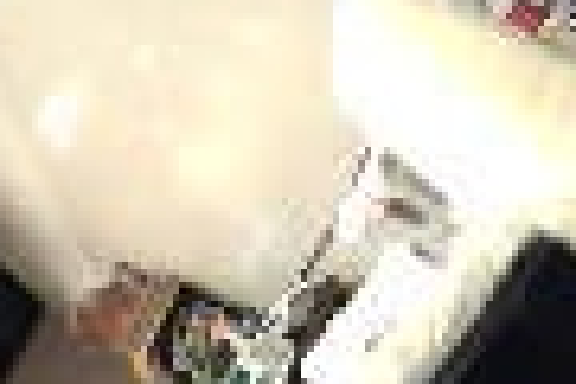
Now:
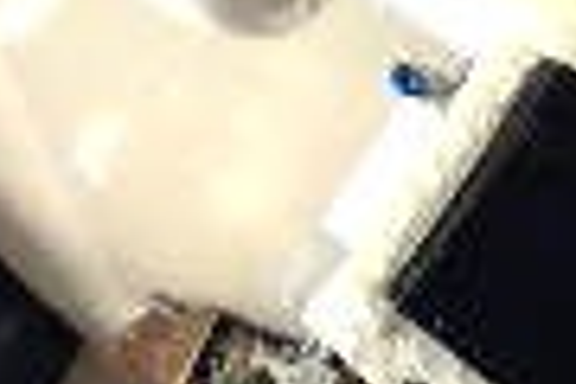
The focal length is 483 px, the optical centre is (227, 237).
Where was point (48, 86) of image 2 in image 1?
[14, 52]
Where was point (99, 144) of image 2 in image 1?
[64, 111]
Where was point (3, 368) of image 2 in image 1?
out of view
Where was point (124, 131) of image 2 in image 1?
[91, 99]
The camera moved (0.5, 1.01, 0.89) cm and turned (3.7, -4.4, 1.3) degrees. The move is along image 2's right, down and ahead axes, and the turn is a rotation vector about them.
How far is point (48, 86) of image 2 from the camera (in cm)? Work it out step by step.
In image 1: (14, 52)
Lens distortion: too large to triangulate
Depth by eye ≈ 159.2 cm
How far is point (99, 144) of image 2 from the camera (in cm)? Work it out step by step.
In image 1: (64, 111)
Lens distortion: too large to triangulate
Depth by eye ≈ 175.0 cm
